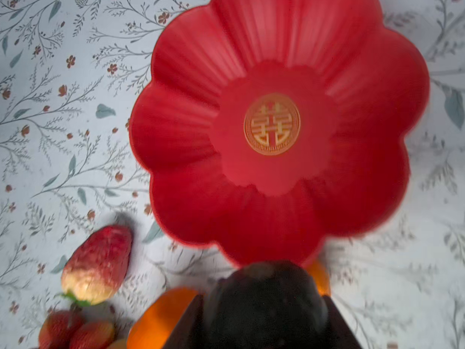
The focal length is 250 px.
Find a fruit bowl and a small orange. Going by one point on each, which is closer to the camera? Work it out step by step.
Fruit bowl: pixel (282, 102), depth ~ 26.0 cm
Small orange: pixel (152, 330), depth ~ 19.0 cm
Depths: 19.0 < 26.0
Answer: small orange
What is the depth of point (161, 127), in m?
0.254
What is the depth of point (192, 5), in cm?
31.3
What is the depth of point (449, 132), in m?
0.221
